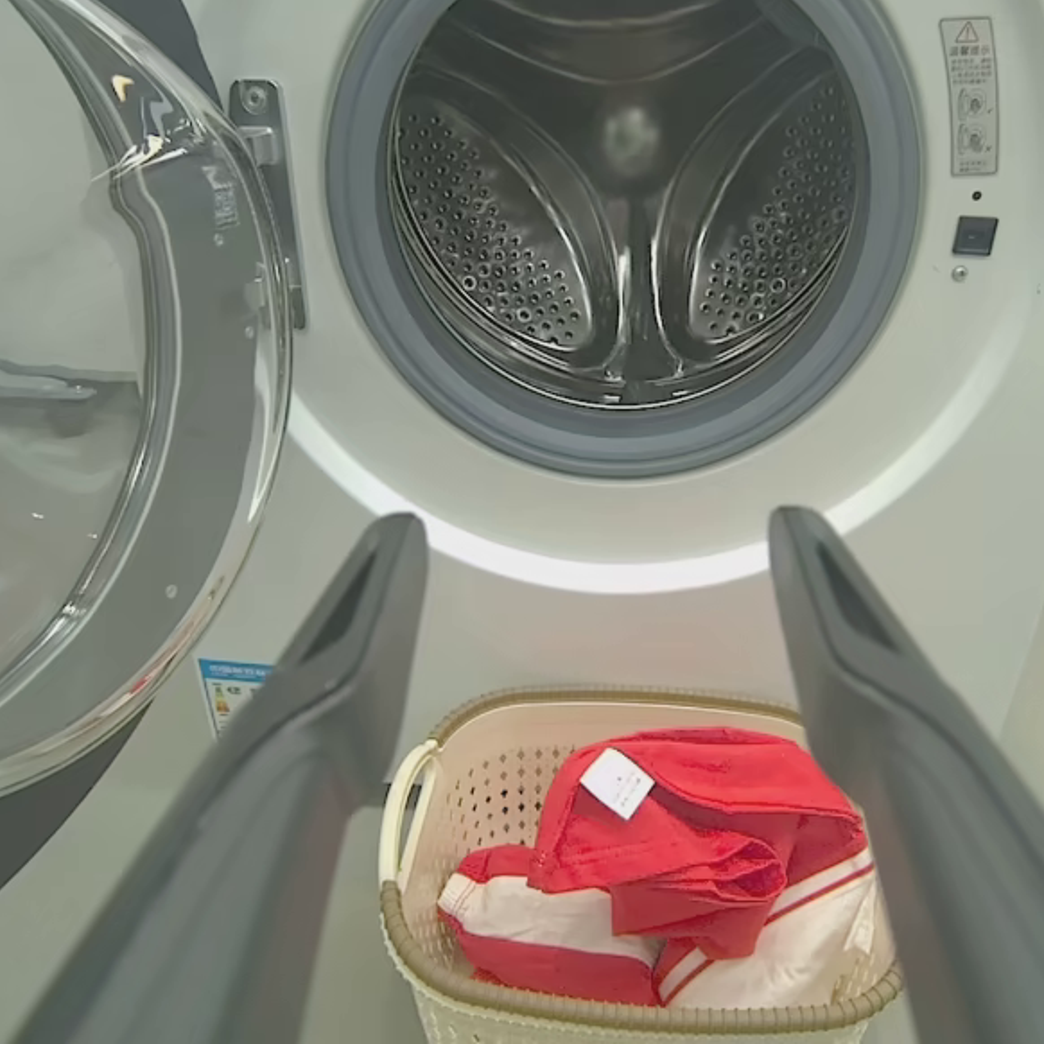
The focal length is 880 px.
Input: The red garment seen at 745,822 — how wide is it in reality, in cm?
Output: 11.2cm.
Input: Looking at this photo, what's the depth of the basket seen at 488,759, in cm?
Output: 59.0cm.
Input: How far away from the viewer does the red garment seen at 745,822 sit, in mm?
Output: 485mm.
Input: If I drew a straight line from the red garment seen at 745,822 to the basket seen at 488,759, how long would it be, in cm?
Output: 18.7cm.
